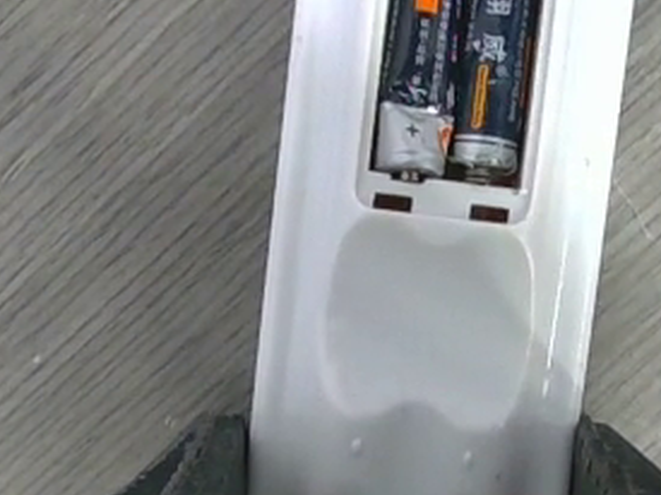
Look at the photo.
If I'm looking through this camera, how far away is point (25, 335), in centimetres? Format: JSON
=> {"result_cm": 15.6}
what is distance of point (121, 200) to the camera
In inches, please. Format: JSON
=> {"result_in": 6.1}
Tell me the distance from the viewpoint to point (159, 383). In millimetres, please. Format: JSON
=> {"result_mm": 154}
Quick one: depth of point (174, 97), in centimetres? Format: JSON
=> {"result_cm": 15.5}
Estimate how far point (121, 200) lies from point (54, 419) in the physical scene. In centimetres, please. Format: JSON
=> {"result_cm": 3.7}
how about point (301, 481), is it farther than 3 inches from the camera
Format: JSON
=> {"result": true}
